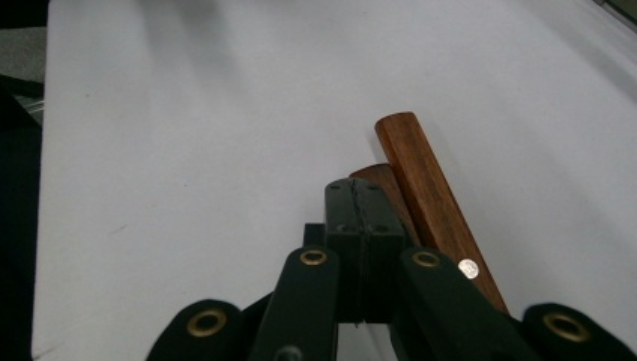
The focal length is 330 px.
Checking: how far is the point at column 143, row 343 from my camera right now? 10.4 cm
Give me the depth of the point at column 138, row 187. 13.2 cm
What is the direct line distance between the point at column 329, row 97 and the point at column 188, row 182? 6.9 cm
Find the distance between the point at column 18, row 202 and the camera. 21.4 cm
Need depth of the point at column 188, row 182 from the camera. 13.0 cm
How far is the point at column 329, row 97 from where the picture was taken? 14.4 cm
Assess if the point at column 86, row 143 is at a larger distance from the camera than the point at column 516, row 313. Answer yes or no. Yes
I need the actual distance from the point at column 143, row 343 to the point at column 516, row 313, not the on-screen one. 11.6 cm
